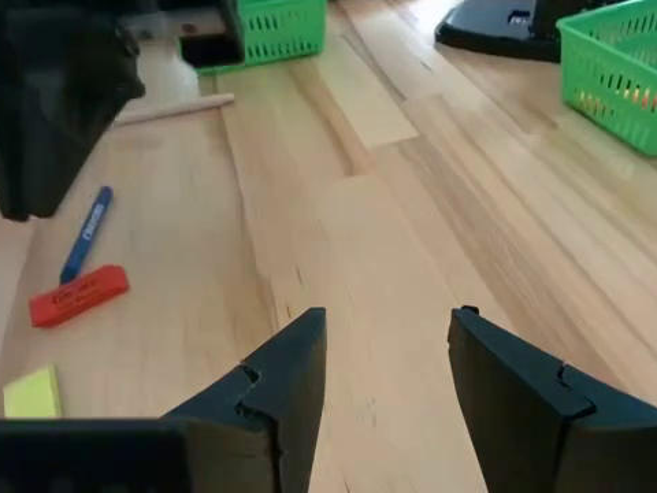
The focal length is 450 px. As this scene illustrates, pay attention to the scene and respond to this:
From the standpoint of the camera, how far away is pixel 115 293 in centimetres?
25.2

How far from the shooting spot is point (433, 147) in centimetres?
31.3

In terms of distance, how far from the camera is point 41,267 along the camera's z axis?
0.911ft

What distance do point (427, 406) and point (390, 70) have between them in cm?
31.0

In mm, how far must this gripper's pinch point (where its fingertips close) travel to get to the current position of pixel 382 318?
115

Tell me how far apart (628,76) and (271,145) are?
240 millimetres

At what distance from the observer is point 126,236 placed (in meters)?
0.288

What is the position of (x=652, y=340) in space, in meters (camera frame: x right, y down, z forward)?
(0.149, 0.043, 0.195)

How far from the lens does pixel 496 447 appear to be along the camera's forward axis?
0.260 feet

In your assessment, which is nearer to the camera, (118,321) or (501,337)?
(501,337)

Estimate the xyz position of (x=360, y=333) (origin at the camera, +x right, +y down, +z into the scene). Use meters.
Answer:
(0.016, 0.043, 0.218)

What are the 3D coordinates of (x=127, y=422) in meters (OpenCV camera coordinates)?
(-0.016, 0.014, 0.036)

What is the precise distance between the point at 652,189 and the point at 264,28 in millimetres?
337

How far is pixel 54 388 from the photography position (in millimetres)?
213

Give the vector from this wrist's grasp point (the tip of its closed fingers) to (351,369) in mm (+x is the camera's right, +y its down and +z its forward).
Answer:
(-5, 38, 97)

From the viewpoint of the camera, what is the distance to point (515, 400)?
0.072 metres

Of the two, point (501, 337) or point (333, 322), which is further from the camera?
point (333, 322)

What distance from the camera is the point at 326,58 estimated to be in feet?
1.413

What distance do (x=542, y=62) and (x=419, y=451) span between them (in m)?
0.352

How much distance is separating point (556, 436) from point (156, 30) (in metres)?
0.218

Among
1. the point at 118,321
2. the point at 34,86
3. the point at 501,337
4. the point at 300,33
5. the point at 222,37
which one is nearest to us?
the point at 501,337

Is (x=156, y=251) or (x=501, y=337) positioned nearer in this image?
(x=501, y=337)

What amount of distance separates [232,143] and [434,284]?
0.200 meters

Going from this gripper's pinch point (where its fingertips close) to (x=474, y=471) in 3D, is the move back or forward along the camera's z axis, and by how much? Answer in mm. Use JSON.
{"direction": "forward", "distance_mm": 60}

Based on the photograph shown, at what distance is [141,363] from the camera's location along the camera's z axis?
221 mm

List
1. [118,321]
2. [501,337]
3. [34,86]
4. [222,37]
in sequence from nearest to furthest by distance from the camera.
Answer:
[501,337] → [34,86] → [222,37] → [118,321]

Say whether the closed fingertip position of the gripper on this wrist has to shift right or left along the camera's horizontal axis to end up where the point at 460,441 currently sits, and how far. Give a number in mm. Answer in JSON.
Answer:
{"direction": "right", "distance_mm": 38}
